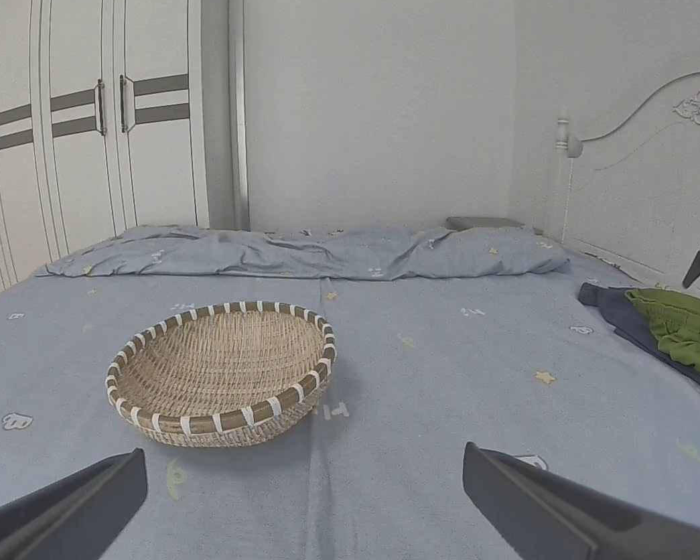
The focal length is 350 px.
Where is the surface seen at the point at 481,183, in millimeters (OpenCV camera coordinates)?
(772, -560, 1954)

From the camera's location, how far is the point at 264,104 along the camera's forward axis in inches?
66.81

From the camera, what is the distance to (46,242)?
1281mm

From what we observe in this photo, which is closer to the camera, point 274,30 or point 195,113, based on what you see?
point 195,113

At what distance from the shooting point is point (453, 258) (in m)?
0.96

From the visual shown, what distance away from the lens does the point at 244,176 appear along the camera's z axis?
178.6cm

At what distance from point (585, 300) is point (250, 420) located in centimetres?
82.1

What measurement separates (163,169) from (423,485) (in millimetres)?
1430

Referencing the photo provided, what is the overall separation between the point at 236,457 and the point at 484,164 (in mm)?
2025

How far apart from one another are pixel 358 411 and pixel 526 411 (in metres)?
0.22

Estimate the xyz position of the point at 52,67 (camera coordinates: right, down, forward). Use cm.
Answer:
(-127.0, -95.2, 103.4)

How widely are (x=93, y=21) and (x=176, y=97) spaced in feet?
1.82

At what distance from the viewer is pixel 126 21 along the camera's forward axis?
1.04 metres

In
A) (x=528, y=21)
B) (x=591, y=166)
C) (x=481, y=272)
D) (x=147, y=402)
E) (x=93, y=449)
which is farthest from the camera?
(x=528, y=21)

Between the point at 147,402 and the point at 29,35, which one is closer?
the point at 147,402

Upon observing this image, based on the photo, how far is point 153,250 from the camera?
2.998ft

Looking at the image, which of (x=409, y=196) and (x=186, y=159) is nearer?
(x=186, y=159)

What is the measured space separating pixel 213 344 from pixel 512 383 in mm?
448

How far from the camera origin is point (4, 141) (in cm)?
108.6

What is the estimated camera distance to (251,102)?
1.68 metres

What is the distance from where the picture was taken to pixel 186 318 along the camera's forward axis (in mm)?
478

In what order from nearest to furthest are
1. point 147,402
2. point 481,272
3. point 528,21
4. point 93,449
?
point 93,449 < point 147,402 < point 481,272 < point 528,21

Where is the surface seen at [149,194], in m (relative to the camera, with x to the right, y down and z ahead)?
(-0.837, -0.366, 1.289)
